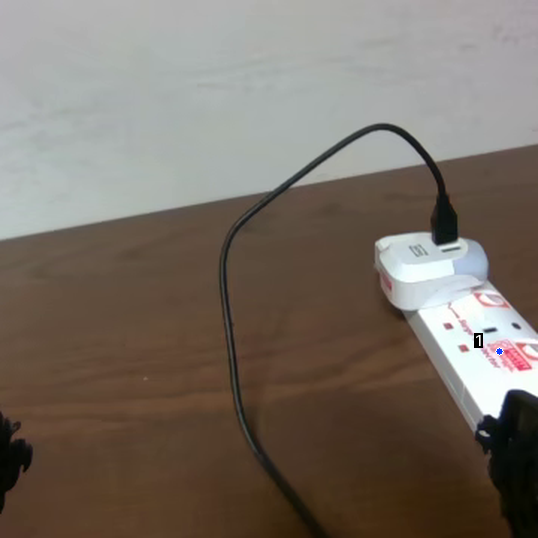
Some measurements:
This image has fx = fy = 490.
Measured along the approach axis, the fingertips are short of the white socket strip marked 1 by 16.8 centimetres.
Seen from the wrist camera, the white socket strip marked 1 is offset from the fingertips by 15.2 centimetres to the right.
